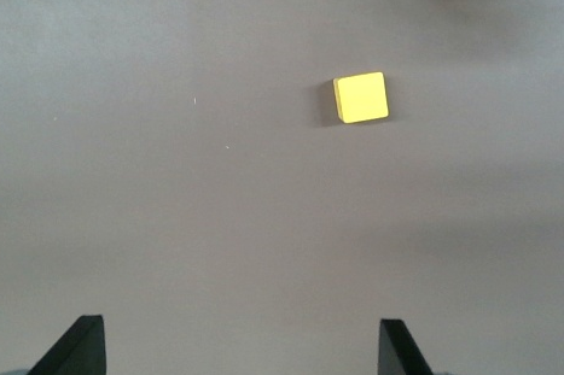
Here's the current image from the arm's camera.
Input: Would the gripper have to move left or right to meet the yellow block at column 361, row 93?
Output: right
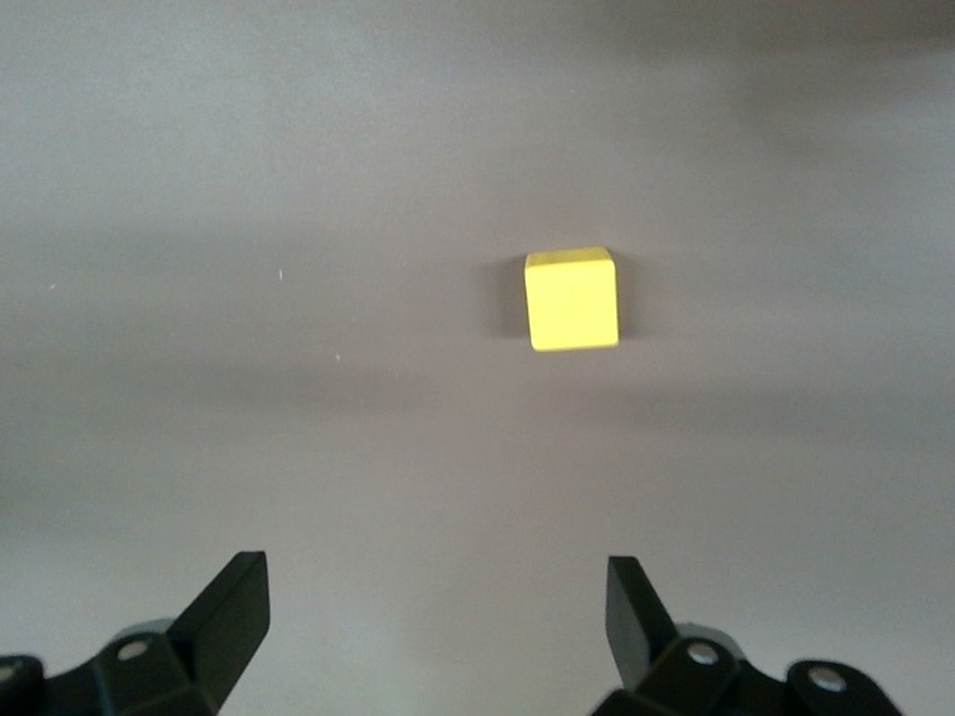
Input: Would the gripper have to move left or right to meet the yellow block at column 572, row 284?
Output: right
